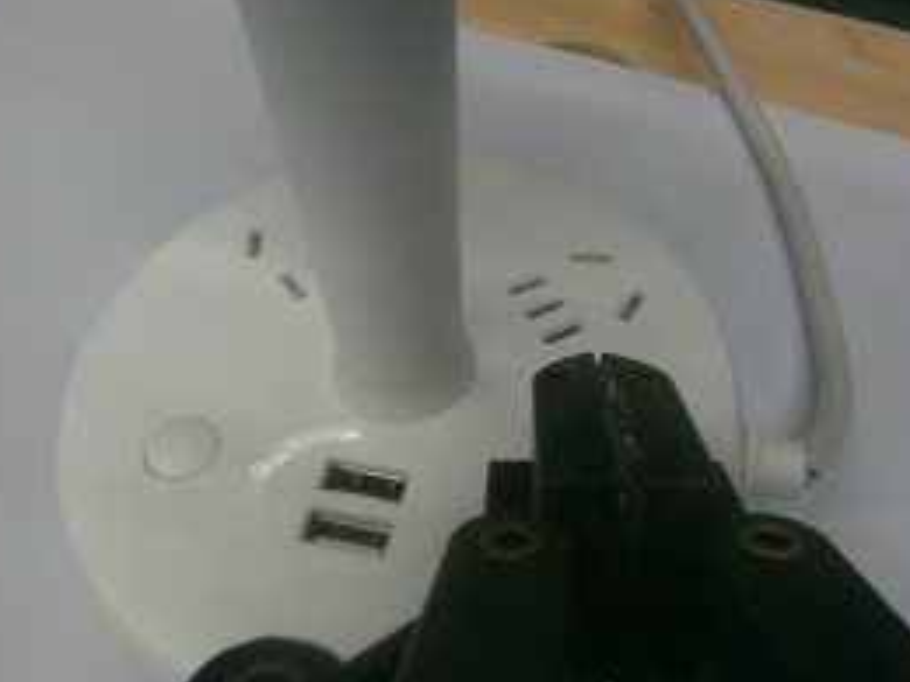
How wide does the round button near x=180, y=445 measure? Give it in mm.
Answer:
12
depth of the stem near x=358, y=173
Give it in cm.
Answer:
8.8
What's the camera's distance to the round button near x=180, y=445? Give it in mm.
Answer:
123
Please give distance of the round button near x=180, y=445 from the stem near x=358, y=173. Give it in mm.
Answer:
61
